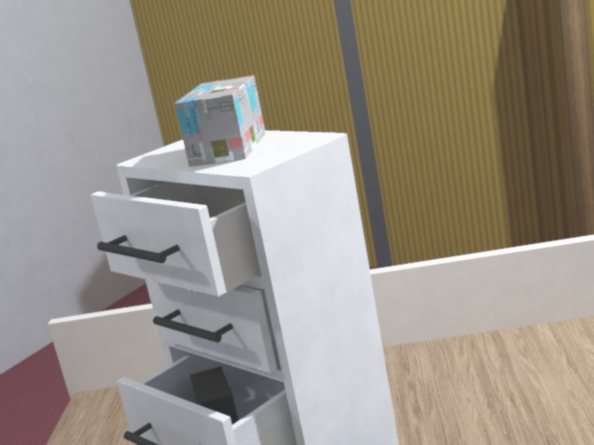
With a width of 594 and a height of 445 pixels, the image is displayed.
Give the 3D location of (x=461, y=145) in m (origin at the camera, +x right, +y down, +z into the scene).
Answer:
(0.704, -0.331, 3.741)

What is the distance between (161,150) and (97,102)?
10.607 ft

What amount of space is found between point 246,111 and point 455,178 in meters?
2.85

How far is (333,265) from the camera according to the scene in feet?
3.52

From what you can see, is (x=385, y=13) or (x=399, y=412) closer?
(x=399, y=412)

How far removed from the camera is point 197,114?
102.9cm

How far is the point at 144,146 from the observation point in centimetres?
454.2

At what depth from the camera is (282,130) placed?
4214mm

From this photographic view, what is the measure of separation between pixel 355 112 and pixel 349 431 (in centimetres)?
131.9

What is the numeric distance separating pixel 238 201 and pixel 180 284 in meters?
0.19

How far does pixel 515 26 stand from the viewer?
3432mm

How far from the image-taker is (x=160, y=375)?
3.869 ft

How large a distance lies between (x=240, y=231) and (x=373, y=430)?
14.05 inches

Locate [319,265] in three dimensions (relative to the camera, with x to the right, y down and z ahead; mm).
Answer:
(27, 52, 1053)

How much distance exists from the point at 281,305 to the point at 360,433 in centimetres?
24.2

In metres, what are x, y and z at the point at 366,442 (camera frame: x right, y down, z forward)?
(0.091, 0.290, 1.151)

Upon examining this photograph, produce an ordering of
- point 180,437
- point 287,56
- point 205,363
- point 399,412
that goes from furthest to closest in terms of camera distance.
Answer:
1. point 287,56
2. point 399,412
3. point 205,363
4. point 180,437

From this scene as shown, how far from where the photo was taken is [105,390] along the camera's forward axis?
5.433 feet

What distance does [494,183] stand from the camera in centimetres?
372.5

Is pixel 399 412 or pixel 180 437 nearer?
pixel 180 437

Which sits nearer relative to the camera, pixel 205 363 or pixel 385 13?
pixel 205 363

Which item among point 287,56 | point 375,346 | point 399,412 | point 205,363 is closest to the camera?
point 375,346

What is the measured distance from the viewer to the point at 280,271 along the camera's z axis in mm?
1006
